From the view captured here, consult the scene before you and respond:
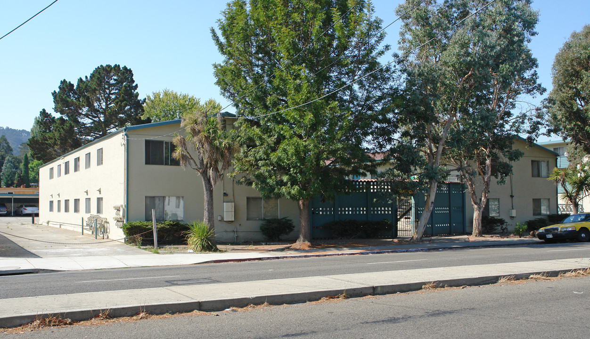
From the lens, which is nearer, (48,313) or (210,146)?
(48,313)

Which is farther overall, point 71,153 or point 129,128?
point 71,153

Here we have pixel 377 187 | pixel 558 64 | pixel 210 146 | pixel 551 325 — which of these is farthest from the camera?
pixel 558 64

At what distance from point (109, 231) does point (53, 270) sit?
10213 millimetres

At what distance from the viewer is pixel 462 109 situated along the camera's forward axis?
21.4 meters

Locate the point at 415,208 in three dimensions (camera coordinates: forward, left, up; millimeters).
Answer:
(26297, -6917, -2225)

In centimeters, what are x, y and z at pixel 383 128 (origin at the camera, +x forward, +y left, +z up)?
(2123, -410, 188)

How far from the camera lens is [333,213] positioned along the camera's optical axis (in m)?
24.8

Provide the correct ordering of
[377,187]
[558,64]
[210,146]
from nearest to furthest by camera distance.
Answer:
[210,146] → [377,187] → [558,64]

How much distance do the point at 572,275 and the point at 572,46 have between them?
84.0 ft

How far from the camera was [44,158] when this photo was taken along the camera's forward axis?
56938mm

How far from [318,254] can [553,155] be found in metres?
23.8

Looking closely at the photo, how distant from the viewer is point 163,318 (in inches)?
273

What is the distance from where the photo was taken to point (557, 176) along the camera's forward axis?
2992 cm

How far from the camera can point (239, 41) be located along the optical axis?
20031mm

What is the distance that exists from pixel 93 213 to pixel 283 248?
42.2 ft

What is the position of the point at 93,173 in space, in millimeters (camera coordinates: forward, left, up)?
(26734, 11748, -206)

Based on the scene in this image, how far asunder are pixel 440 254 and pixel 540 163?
65.7ft

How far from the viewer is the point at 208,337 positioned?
19.6 ft

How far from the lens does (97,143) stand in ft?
85.7

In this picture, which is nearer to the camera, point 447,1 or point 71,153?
point 447,1

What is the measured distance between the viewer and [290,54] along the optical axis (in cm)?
1895

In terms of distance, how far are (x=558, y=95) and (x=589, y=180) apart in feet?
20.1
